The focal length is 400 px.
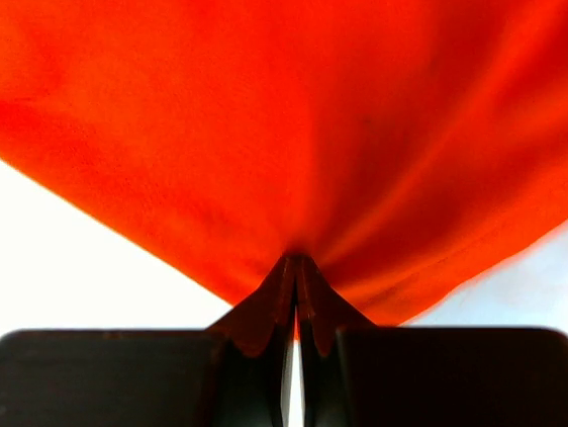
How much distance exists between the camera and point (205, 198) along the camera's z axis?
0.428ft

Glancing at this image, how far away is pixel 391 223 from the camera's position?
0.423ft

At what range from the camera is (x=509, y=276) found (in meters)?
0.15

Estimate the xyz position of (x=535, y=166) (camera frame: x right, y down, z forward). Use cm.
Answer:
(7.5, -1.4, 11.6)

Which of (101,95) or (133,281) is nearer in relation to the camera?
(101,95)

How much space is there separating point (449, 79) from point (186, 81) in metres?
0.07

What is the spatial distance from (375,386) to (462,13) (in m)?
0.10

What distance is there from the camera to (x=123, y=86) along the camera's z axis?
11.4cm

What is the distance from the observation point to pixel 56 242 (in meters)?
0.15

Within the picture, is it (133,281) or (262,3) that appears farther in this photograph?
(133,281)

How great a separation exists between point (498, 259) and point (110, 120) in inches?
5.41

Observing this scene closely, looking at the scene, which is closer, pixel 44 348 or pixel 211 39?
pixel 44 348

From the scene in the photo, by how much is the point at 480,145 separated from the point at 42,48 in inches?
4.98

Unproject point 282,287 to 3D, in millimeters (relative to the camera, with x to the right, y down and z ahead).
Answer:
(0, 20, 108)

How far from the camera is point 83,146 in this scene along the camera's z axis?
0.12 metres

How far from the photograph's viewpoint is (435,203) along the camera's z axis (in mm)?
125

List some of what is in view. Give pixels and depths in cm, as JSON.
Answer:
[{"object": "cloth", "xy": [298, 100], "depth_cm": 11.3}]

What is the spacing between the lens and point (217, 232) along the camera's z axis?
0.14 metres
